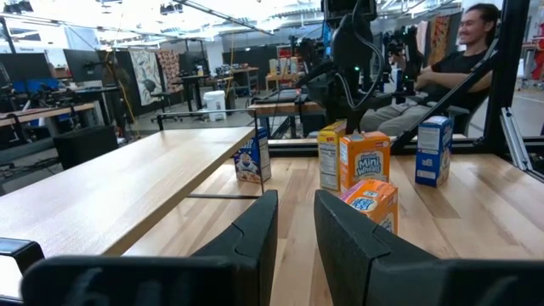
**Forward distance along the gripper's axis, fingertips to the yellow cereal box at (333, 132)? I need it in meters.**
The yellow cereal box at (333, 132): 0.393 meters.

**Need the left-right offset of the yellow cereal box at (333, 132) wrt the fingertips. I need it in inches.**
Approximately 3.9 inches right.

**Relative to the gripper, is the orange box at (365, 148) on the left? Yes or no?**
No

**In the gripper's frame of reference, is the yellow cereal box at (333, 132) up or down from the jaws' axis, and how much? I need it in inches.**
The gripper should go 3.0 inches down.

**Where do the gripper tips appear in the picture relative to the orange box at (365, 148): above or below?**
The gripper tips appear below the orange box at (365, 148) in the picture.

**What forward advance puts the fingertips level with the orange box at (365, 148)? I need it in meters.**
0.334 meters forward.

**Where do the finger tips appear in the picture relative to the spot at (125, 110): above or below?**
In the picture, the finger tips are below the spot at (125, 110).

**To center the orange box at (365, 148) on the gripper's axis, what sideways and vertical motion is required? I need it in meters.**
It's 0.140 meters right and 0.088 meters down in the gripper's frame.

